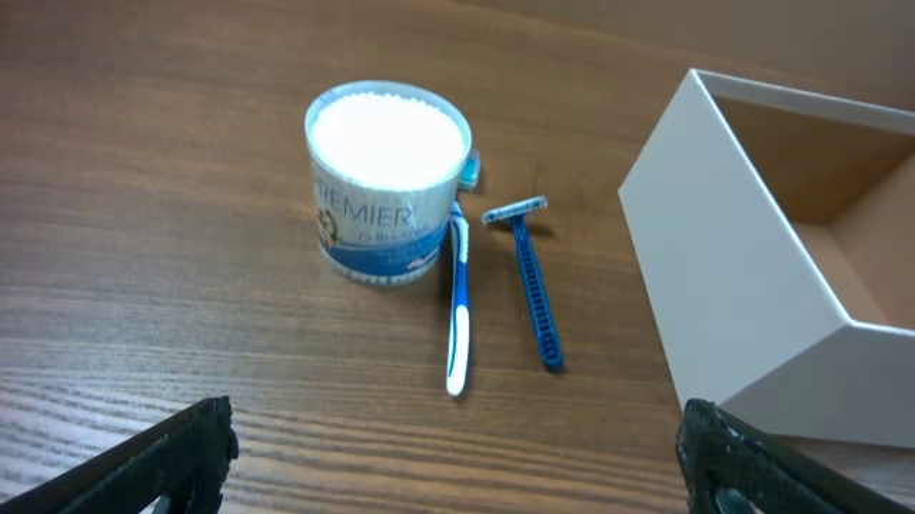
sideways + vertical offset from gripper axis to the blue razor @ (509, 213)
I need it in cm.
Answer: right: 3.2, down: 3.3
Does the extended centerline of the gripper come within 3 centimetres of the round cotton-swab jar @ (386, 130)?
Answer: No.
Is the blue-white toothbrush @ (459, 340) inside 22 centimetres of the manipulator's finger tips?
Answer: Yes.
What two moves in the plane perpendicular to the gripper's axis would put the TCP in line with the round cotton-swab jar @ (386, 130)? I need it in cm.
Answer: left: 3.5, up: 2.9
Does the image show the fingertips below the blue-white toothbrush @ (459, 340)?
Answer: Yes.
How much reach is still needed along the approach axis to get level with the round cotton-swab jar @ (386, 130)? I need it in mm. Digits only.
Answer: 157
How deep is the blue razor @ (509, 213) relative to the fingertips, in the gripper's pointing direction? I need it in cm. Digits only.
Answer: 20.9
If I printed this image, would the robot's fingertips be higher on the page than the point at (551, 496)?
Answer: Yes.
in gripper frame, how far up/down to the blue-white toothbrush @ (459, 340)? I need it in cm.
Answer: down: 6.8
